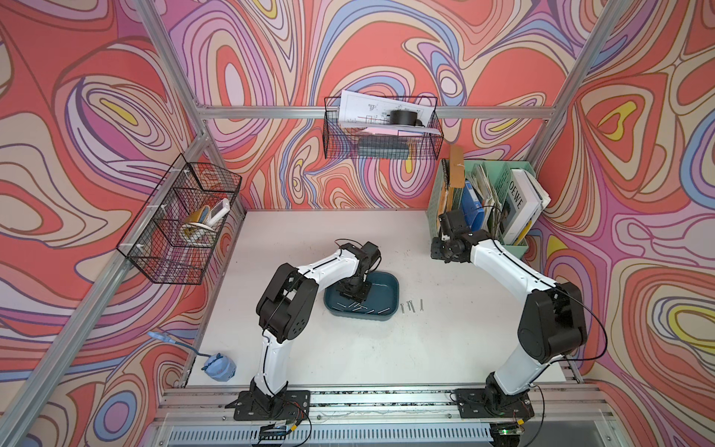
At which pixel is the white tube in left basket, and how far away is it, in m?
(218, 211), 0.759 m
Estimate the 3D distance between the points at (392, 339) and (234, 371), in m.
0.48
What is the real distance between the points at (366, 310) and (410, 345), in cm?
18.1
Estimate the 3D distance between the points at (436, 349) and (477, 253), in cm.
39.5
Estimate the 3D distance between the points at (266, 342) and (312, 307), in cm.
12.9
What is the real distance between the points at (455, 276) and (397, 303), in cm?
27.3
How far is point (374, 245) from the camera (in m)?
0.81
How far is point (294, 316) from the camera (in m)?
0.52
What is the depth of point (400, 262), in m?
1.06
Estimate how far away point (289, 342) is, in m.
0.54
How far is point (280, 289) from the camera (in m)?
0.54
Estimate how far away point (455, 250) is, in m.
0.68
